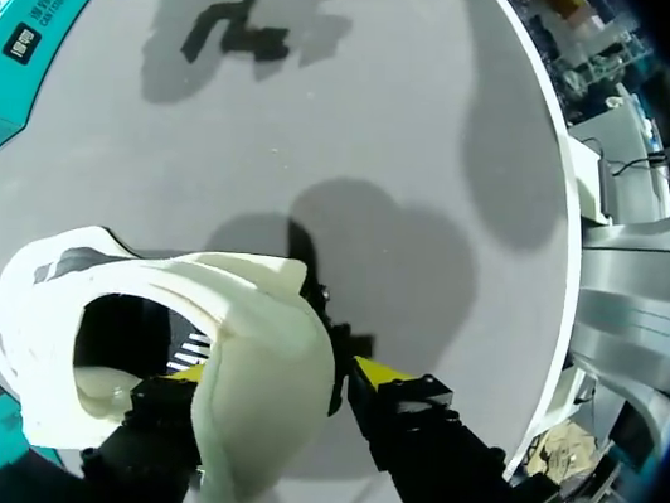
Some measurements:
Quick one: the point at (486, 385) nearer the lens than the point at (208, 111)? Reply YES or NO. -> NO
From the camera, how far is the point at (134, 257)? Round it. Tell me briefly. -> Roughly 6 inches.
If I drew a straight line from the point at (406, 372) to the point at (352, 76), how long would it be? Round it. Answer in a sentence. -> I get 8 inches.
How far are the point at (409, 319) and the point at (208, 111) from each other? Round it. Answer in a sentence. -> The distance is about 8 inches.
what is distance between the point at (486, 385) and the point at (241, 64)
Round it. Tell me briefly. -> Straight line: 13 inches.
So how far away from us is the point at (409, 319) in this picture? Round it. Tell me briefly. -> 7 inches from the camera.
